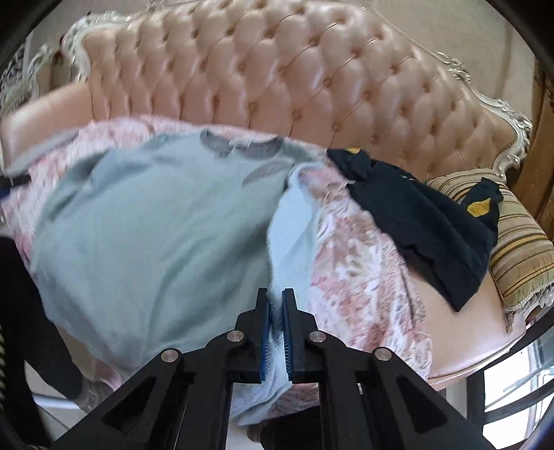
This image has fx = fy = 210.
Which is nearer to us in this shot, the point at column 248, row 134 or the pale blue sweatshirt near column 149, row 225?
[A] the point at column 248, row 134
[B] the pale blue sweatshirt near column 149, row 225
B
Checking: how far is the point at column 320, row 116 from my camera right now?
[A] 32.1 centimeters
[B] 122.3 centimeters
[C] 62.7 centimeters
C
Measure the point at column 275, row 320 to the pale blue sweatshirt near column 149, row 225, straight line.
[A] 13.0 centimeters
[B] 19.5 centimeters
B
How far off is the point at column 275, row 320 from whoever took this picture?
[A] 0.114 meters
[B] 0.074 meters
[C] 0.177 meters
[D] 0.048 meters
A
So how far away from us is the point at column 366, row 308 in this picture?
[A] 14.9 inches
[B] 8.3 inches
B
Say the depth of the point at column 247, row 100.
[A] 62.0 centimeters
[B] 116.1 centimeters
A
